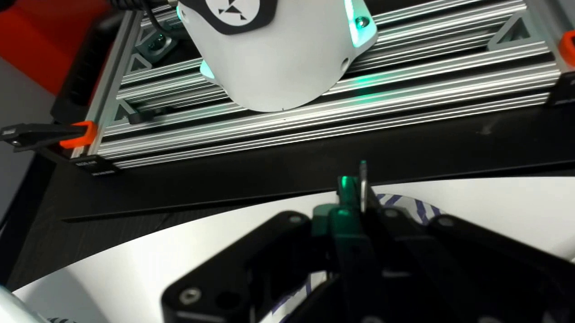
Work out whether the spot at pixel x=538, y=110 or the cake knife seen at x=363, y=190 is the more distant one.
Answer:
The spot at pixel x=538, y=110
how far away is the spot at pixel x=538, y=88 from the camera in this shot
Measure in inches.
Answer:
~10 inches
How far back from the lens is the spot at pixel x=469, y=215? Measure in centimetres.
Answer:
~26 centimetres
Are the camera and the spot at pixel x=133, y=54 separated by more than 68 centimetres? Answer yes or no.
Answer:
No
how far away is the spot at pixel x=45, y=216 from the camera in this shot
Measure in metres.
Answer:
~0.40 metres
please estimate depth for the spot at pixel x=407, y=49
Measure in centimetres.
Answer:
~32 centimetres
